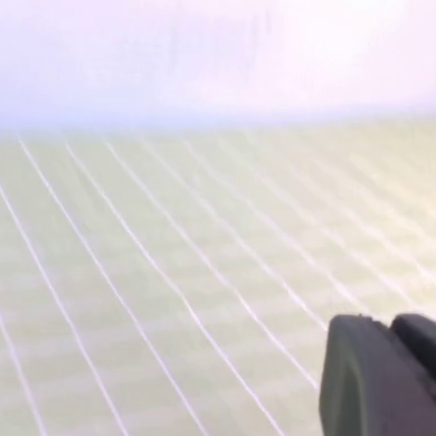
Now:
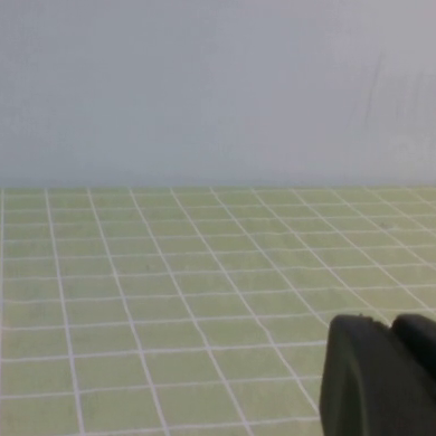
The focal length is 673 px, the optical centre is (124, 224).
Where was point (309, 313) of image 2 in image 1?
[113, 296]
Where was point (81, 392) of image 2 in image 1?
out of view
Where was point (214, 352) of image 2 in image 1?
[18, 355]
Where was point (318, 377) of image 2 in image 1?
[119, 373]
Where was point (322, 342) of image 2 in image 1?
[125, 330]
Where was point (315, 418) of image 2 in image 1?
[115, 424]
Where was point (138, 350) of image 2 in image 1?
out of view
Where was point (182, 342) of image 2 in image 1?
out of view
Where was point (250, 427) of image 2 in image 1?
out of view
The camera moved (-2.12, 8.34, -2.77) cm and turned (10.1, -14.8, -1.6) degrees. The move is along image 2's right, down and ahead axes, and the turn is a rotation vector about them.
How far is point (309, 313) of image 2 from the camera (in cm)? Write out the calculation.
In image 1: (113, 296)
Lens distortion: small
With the camera's turn undone = (113, 296) rotated by (-10.1, 14.8, 1.6) degrees = (289, 427)
Shift in y = 427 − 313 = 114 px
Pixels from centre = 427 − 224 = 203 px
Depth = (focal length × move down − pixels from centre × move ahead) / shift = (673 × 8.34 − 203 × (-2.77)) / 114 = (5612.82 − (-562.31)) / 114 = 6175.13 / 114 = 54.2 cm
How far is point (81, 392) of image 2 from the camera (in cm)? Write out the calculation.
In image 1: out of view, so can't triangulate
Depth by eye ≈ 43.2 cm
